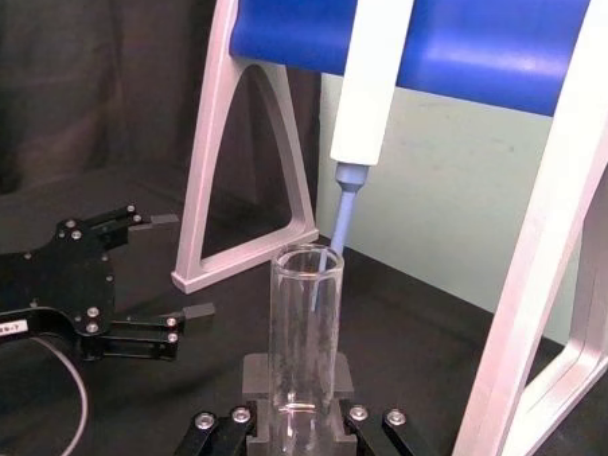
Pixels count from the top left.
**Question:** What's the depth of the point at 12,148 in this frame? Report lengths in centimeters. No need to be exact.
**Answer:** About 65 centimeters.

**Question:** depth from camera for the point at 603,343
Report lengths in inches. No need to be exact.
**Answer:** About 15 inches.

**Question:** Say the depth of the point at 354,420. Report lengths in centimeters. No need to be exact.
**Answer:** About 14 centimeters.

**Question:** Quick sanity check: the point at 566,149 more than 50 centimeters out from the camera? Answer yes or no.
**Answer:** No.

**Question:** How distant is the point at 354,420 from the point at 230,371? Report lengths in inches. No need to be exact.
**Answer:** About 10 inches.

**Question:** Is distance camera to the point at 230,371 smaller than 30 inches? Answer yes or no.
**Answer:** Yes.

